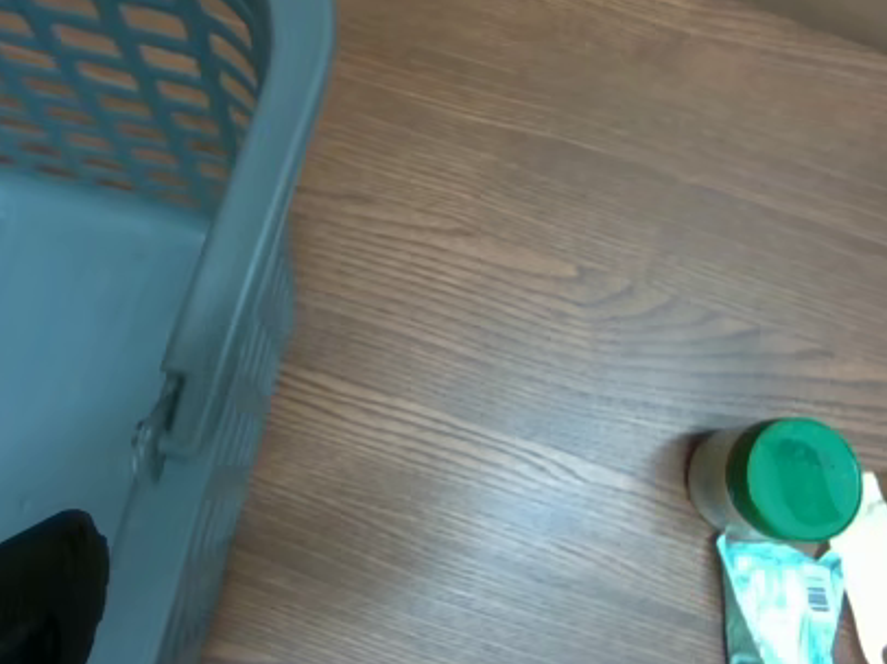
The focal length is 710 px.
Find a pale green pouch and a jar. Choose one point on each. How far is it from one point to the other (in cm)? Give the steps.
Pale green pouch: pixel (783, 586), depth ≈ 42.0 cm
Jar: pixel (774, 470), depth ≈ 37.6 cm
Difference across the image ≈ 8.4 cm
Depth difference = 42.0 − 37.6 = 4.4 cm
Distance = √(difference across the image² + depth difference²) = √(8.4² + 4.4²) = 9.5 cm
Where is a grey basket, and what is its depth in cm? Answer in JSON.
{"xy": [55, 60], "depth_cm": 29.5}
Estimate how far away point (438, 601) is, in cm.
42.1
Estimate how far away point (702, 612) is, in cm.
43.5
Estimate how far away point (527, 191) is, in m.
0.49
